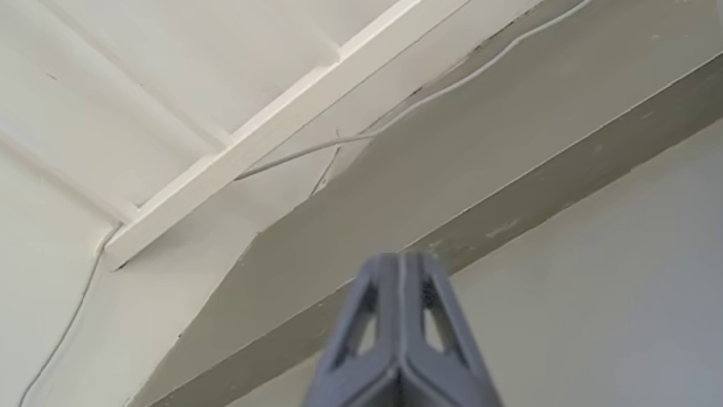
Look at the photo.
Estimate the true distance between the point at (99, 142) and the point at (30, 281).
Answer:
~0.216 m
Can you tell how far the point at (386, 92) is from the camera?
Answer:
~1.031 m
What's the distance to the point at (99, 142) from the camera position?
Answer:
~0.939 m
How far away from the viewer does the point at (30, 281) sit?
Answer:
~0.900 m
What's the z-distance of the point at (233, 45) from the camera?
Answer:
~1.004 m
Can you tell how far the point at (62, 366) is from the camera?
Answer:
~0.933 m
